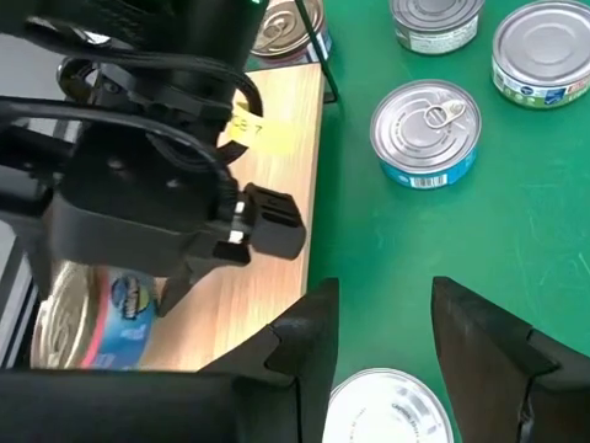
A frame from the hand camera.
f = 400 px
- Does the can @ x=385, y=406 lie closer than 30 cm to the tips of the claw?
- yes
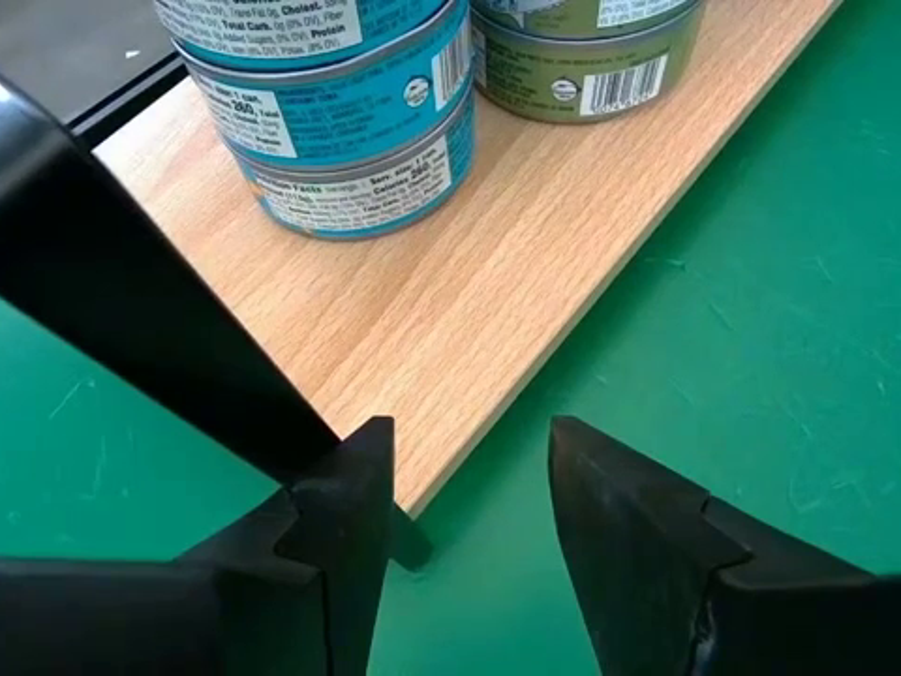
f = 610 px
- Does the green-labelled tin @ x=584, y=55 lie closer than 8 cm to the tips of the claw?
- no
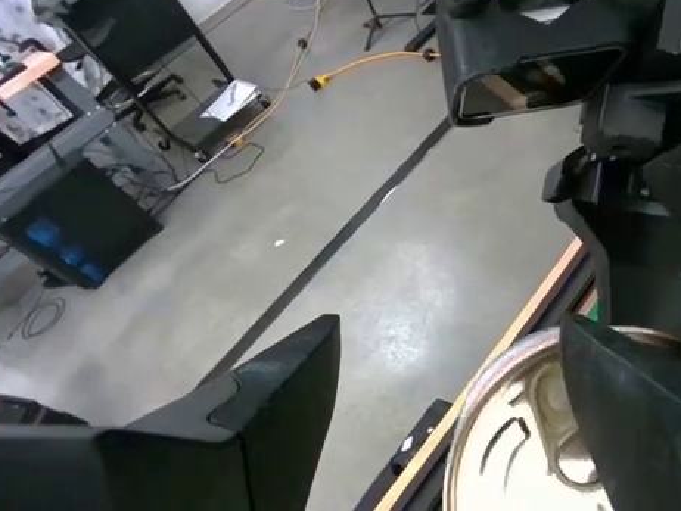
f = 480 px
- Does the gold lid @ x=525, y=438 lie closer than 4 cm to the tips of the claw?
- no
